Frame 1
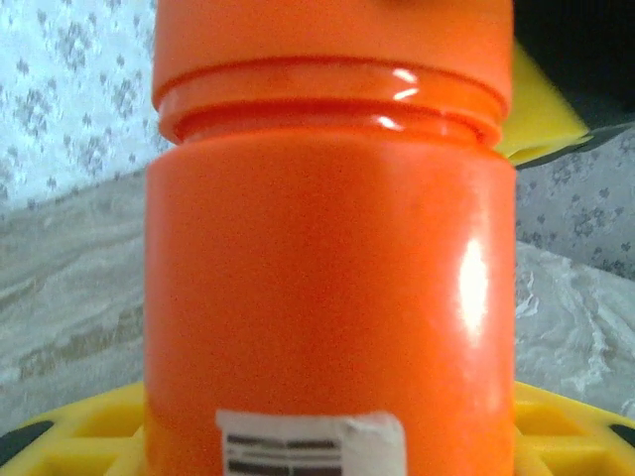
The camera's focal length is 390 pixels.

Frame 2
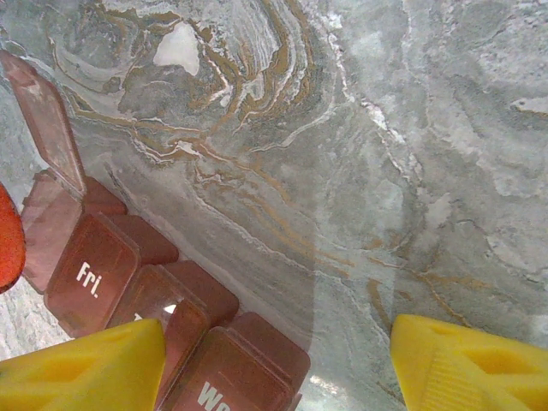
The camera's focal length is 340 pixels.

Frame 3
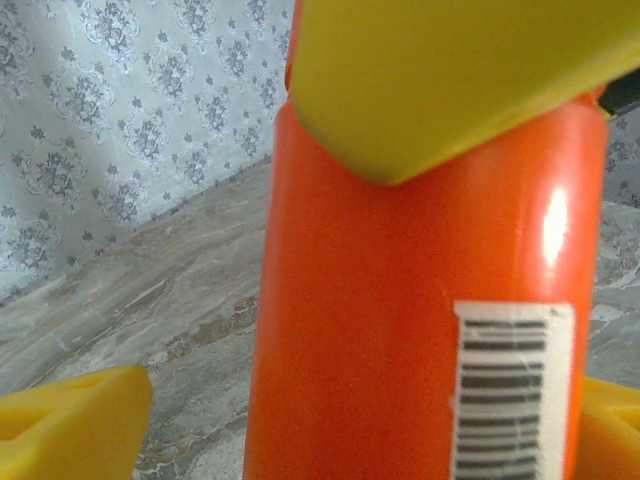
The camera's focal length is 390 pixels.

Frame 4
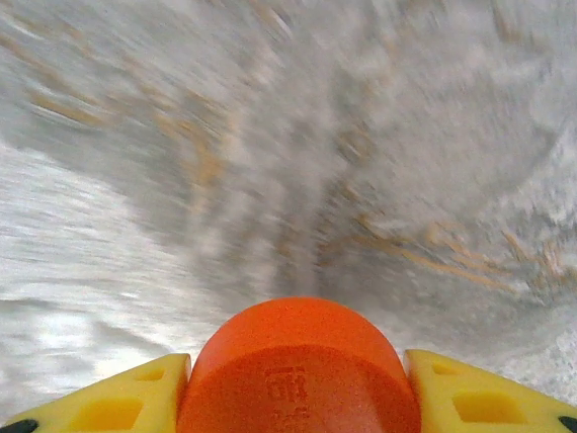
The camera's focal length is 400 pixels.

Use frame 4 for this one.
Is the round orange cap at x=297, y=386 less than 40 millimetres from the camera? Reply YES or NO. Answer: NO
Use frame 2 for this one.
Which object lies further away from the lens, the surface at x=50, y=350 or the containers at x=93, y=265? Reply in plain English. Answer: The containers at x=93, y=265.
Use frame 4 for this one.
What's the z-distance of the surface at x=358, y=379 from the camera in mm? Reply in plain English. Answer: 72 millimetres or so.
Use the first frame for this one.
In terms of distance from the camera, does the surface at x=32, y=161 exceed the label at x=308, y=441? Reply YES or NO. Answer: YES
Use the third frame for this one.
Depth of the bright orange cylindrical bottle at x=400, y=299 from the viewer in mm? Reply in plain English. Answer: 53 millimetres from the camera.
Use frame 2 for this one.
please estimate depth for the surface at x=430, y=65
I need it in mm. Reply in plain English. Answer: Around 93 millimetres.
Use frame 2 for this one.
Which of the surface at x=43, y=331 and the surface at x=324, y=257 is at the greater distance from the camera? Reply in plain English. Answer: The farther one is the surface at x=43, y=331.
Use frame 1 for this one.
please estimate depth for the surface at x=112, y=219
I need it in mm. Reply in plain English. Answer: Around 444 millimetres.
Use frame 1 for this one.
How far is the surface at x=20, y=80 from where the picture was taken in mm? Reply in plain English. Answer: 401 millimetres from the camera.
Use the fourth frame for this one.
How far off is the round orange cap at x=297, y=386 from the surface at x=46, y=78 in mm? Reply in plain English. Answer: About 126 millimetres, straight-line.
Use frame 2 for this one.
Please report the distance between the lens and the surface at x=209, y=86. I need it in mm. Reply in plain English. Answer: 118 millimetres.
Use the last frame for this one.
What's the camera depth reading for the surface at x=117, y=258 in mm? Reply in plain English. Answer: Depth: 139 millimetres.
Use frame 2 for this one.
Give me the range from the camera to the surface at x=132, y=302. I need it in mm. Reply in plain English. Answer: It's about 99 millimetres away.
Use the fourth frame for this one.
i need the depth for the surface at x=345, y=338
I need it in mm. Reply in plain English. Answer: It's roughly 75 millimetres from the lens.
